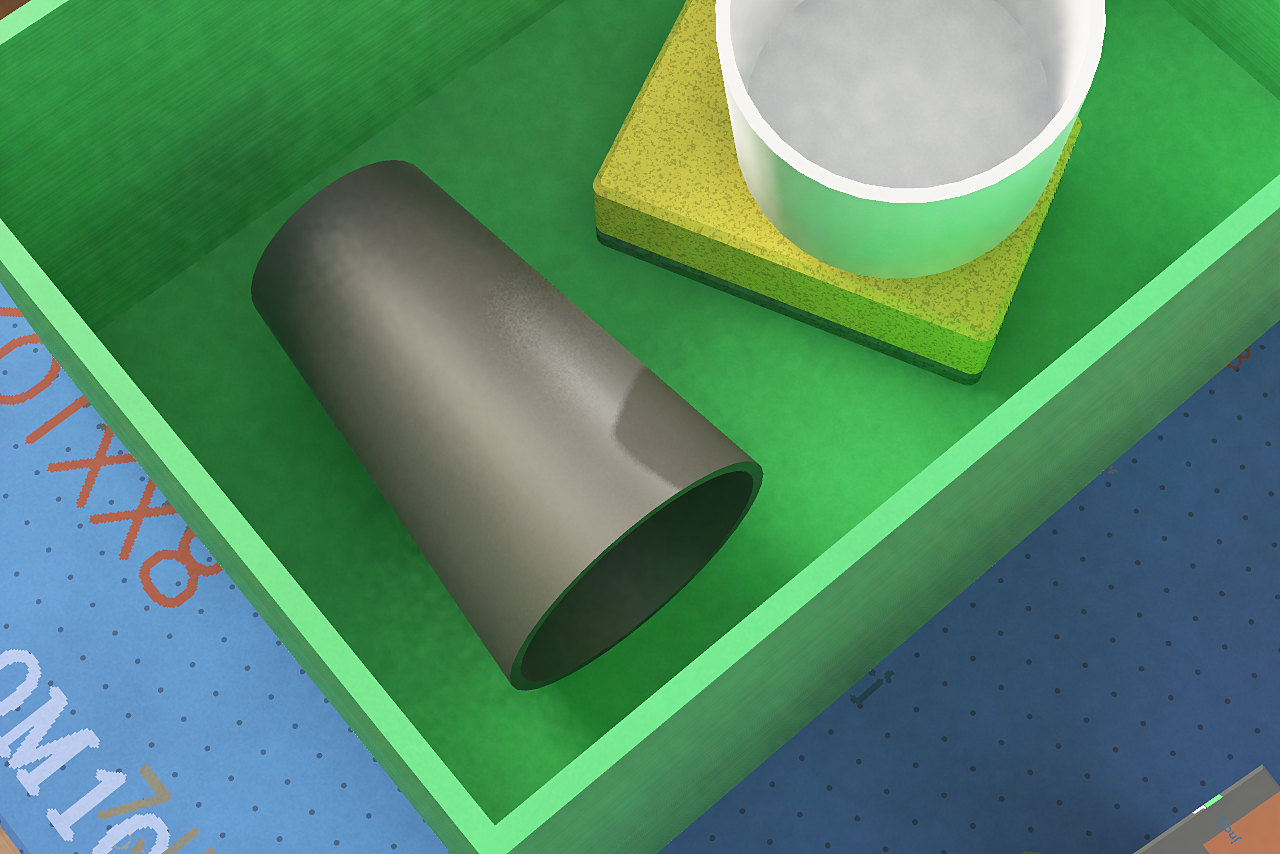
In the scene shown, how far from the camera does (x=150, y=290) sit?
502mm

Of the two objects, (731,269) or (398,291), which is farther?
(731,269)

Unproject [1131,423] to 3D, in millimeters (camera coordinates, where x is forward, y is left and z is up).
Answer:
(456, -116, 1)

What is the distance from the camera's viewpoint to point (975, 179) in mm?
394

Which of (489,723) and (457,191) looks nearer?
(489,723)

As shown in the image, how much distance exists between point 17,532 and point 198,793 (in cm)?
8.3

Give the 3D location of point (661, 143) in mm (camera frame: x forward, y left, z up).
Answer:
(485, -5, 71)

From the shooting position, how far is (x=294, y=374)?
494mm

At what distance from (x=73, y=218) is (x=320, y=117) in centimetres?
7.2

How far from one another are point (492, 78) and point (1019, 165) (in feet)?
0.600

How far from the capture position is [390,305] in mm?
428

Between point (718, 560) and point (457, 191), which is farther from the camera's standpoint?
point (457, 191)

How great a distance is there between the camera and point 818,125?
0.472m

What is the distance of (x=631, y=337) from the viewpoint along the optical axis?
0.497m

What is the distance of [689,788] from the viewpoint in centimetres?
41.1

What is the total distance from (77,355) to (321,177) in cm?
15.9

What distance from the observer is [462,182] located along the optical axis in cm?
51.5

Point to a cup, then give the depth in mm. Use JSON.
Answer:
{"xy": [498, 421], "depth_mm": 413}
